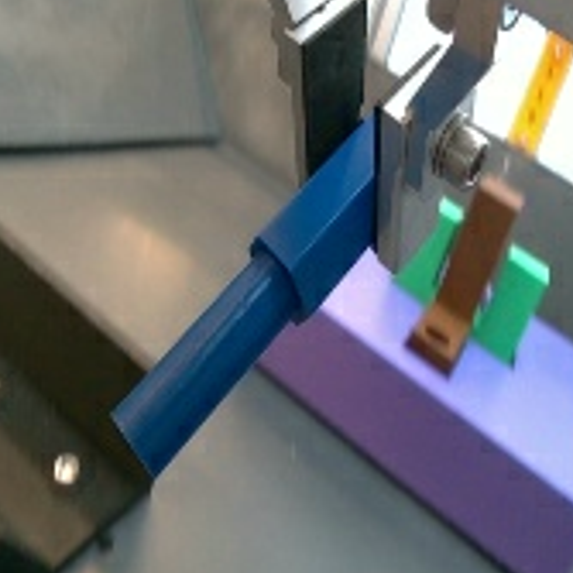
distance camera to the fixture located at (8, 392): 26 centimetres
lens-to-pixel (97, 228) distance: 42 centimetres
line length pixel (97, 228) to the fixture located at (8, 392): 18 centimetres
